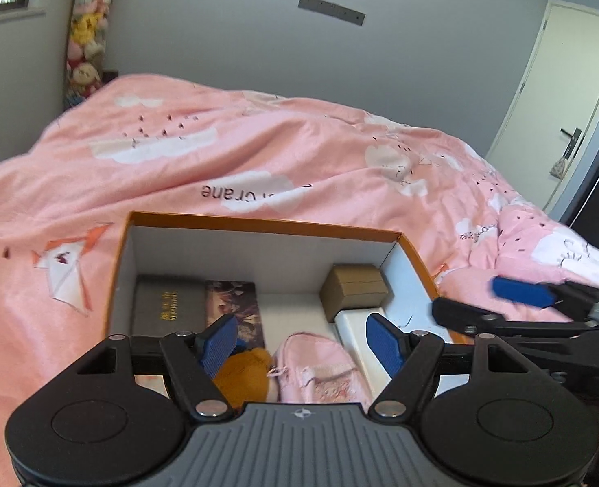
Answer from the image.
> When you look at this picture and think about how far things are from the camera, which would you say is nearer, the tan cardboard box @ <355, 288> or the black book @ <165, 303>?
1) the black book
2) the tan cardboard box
1)
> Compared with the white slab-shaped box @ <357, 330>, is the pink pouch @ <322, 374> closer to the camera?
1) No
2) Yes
2)
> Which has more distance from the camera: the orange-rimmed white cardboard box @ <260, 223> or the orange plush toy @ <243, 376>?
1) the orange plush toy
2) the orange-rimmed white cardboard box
2)
